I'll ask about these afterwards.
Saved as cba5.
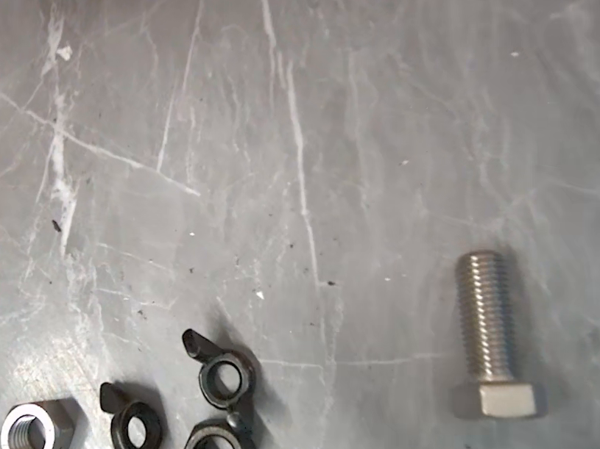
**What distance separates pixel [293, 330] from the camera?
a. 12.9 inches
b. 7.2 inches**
b.

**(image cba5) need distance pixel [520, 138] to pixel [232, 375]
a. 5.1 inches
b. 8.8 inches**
a.

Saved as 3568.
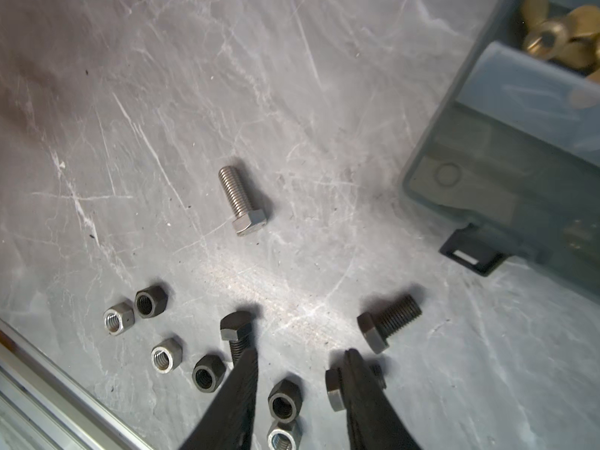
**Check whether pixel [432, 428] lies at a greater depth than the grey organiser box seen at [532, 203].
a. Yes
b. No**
a.

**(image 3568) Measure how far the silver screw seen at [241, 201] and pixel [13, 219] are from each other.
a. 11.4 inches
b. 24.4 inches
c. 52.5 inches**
a.

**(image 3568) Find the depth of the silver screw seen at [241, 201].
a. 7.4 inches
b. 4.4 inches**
a.

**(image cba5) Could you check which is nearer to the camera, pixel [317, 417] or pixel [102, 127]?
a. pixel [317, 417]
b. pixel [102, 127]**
a.

